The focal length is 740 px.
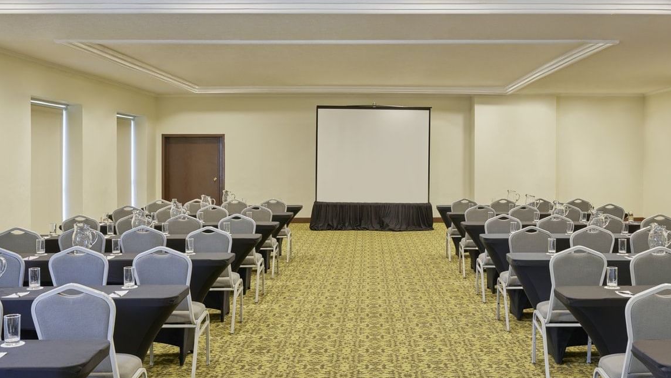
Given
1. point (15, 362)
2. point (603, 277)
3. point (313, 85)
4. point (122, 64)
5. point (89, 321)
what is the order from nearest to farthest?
point (15, 362), point (89, 321), point (603, 277), point (122, 64), point (313, 85)

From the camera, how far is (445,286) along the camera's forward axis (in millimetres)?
9388

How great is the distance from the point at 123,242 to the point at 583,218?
714 centimetres

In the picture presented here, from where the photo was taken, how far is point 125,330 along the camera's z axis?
185 inches

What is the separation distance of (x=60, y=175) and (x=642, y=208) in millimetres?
13801

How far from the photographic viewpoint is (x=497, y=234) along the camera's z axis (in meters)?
7.84

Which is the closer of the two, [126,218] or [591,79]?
[126,218]

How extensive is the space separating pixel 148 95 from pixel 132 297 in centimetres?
1514

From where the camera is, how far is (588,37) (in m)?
9.71

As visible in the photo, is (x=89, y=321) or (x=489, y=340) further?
(x=489, y=340)

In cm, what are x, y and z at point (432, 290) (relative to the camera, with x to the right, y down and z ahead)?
(121, 126, 913)

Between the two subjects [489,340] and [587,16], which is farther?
[587,16]

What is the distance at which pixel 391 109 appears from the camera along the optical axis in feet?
60.0

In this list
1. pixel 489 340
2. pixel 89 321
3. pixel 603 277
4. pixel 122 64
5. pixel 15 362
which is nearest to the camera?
pixel 15 362

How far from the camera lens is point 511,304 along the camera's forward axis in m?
7.25

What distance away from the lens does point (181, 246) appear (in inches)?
307

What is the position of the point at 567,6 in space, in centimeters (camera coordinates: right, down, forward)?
(254, -199, 807)

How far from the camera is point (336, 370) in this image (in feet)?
18.6

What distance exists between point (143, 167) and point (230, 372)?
1386 centimetres

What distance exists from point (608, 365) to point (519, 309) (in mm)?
3351

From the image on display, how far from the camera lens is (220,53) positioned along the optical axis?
12176mm

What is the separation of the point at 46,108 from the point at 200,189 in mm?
6328

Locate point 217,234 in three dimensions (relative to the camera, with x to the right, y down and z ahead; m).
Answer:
(-1.14, 0.44, 7.22)
